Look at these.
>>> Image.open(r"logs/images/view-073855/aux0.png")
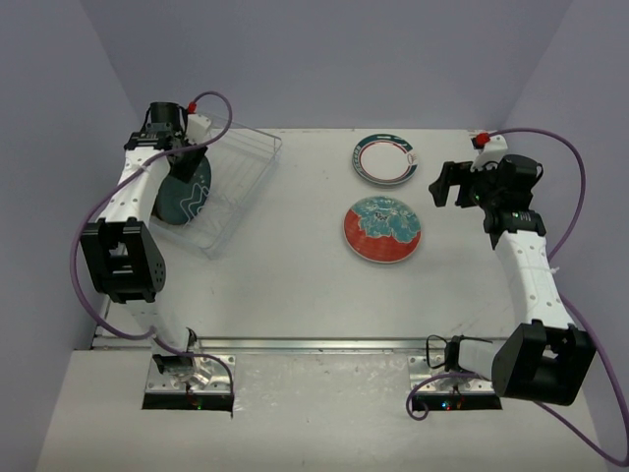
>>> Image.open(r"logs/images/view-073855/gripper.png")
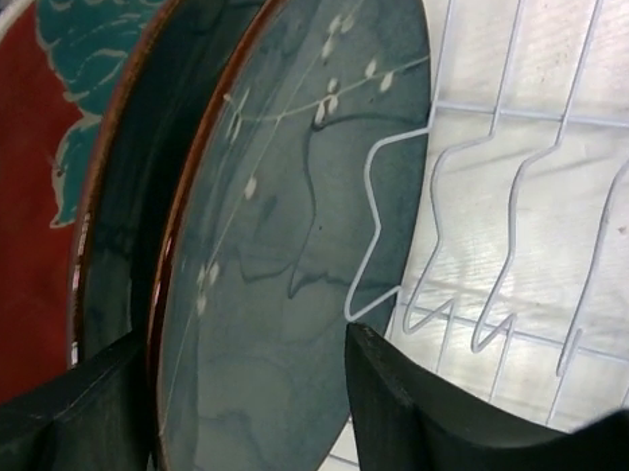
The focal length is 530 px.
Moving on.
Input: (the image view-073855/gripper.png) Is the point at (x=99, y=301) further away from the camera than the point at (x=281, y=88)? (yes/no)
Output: no
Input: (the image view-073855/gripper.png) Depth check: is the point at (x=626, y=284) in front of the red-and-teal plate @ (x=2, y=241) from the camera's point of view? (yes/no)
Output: no
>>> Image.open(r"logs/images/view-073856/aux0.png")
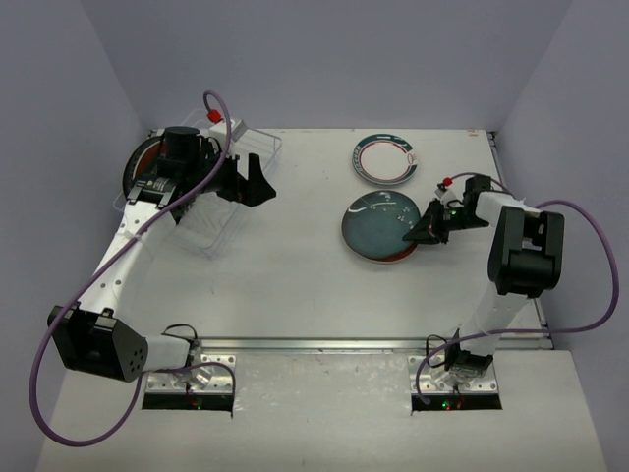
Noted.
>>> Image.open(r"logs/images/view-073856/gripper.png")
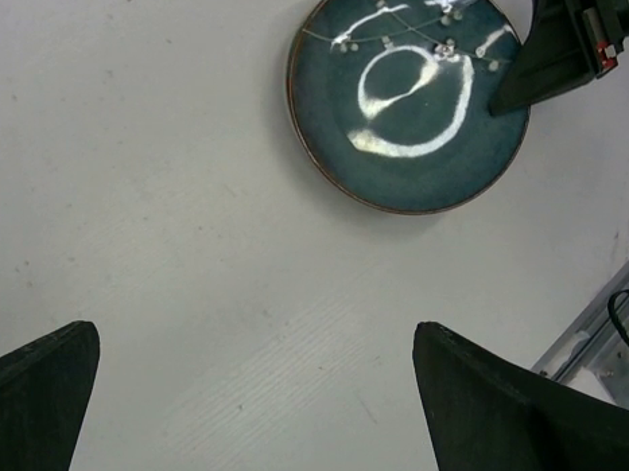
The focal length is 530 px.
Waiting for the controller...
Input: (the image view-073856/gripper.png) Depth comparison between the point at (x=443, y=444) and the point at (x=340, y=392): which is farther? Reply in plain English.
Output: The point at (x=340, y=392) lies farther out.
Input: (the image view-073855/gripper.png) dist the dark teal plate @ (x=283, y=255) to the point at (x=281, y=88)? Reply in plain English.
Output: The distance is about 55 mm.
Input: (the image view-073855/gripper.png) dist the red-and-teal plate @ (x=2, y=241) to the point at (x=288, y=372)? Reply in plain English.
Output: Somewhere around 107 mm.
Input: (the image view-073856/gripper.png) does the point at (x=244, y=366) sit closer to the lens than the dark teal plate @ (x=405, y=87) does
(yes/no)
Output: yes
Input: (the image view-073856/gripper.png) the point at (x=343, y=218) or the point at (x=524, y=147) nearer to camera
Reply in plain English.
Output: The point at (x=343, y=218) is closer to the camera.
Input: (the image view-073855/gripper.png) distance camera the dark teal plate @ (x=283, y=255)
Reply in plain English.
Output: About 175 mm.
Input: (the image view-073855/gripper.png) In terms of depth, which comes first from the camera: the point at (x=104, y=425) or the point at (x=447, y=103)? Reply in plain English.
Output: Looks like the point at (x=104, y=425).
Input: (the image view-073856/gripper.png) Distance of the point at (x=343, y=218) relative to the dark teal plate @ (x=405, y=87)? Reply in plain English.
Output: I'd say 138 mm.
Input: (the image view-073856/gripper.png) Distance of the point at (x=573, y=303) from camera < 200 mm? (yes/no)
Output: no
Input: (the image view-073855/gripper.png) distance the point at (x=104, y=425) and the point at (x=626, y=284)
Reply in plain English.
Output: They're about 268 mm apart.
